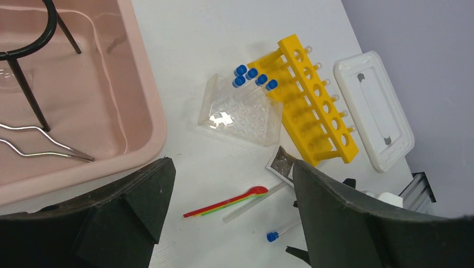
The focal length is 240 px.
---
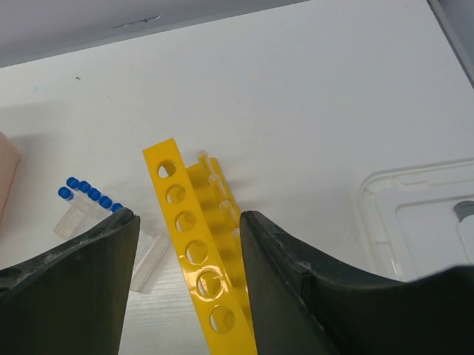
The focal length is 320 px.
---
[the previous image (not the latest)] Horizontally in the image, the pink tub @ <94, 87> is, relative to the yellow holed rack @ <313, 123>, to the left.
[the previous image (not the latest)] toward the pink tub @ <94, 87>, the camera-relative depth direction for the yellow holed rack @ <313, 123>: closer
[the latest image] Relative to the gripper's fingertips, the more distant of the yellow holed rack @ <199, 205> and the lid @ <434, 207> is the lid.
